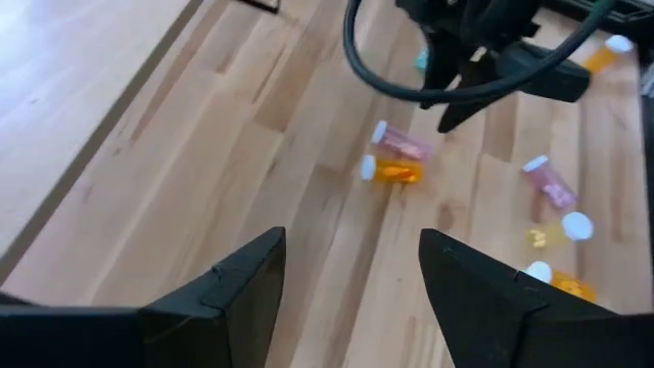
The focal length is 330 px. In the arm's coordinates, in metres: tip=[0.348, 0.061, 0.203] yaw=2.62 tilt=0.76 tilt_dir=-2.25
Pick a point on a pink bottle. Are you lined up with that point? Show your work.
Pink bottle: at (389, 137)
Spot straight below the gripper: (305, 298)
Gap right in the image ≈ 0.093 m
Gap up in the image ≈ 0.178 m
Image right, in the arm's axes = (cos(yaw), sin(yaw)) = (cos(2.62), sin(2.62)) = (-0.867, 0.498)
Image up, in the arm's axes = (-sin(yaw), cos(yaw)) = (-0.498, -0.867)
Move = gap right × image right + gap up × image up = 0.093 × (-0.867, 0.498) + 0.178 × (-0.498, -0.867) = (-0.169, -0.108) m
Target = tip + move = (0.348, 0.061) + (-0.169, -0.108) = (0.179, -0.047) m
Distance to move = √((-0.169)² + (-0.108)²) = 0.201 m
Lined up (within 0.02 m)? 0.201 ≥ 0.02, so no
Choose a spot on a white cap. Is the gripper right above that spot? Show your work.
White cap: at (577, 224)
Spot straight below the gripper: (305, 298)
Gap right in the image ≈ 0.255 m
Gap up in the image ≈ 0.065 m
Image right, in the arm's axes = (cos(yaw), sin(yaw)) = (cos(2.62), sin(2.62)) = (-0.867, 0.498)
Image up, in the arm's axes = (-sin(yaw), cos(yaw)) = (-0.498, -0.867)
Move = gap right × image right + gap up × image up = 0.255 × (-0.867, 0.498) + 0.065 × (-0.498, -0.867) = (-0.253, 0.071) m
Target = tip + move = (0.348, 0.061) + (-0.253, 0.071) = (0.095, 0.132) m
Distance to move = √((-0.253)² + 0.071²) = 0.263 m
Lined up (within 0.02 m)? 0.263 ≥ 0.02, so no
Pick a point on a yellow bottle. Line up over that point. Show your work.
Yellow bottle: at (380, 170)
Spot straight below the gripper: (305, 298)
Gap right in the image ≈ 0.076 m
Gap up in the image ≈ 0.130 m
Image right, in the arm's axes = (cos(yaw), sin(yaw)) = (cos(2.62), sin(2.62)) = (-0.867, 0.498)
Image up, in the arm's axes = (-sin(yaw), cos(yaw)) = (-0.498, -0.867)
Move = gap right × image right + gap up × image up = 0.076 × (-0.867, 0.498) + 0.130 × (-0.498, -0.867) = (-0.131, -0.075) m
Target = tip + move = (0.348, 0.061) + (-0.131, -0.075) = (0.217, -0.014) m
Distance to move = √((-0.131)² + (-0.075)²) = 0.151 m
Already lined up (within 0.02 m)? 0.151 ≥ 0.02, so no
